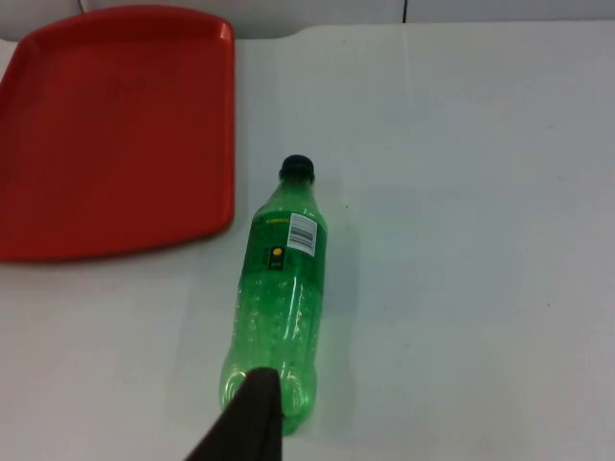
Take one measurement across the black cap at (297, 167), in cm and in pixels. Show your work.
True size ≈ 2.8 cm
Edge pixels: (282, 166), (314, 170)
Apparent size = sqrt((314 - 282)^2 + (170 - 166)^2) = 32 px
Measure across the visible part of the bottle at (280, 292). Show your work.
True size ≈ 6.0 cm
Edge pixels: (239, 284), (321, 300)
Apparent size = sqrt((321 - 239)^2 + (300 - 284)^2) = 84 px
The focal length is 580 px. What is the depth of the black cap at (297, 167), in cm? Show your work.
Depth = focal length * true size / apparent size = 580 * 2.8 / 32 = 50.8 cm
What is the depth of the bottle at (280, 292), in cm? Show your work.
Depth = focal length * true size / apparent size = 580 * 6.0 / 84 = 41.4 cm
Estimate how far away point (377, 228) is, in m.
0.51
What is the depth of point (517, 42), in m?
0.69
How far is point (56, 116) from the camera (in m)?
0.62
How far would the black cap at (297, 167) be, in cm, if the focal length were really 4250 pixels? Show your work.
Depth = focal length * true size / apparent size = 4250 * 2.8 / 32 = 371.9 cm
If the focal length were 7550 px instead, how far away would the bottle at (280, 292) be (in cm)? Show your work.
Depth = focal length * true size / apparent size = 7550 * 6.0 / 84 = 539.3 cm
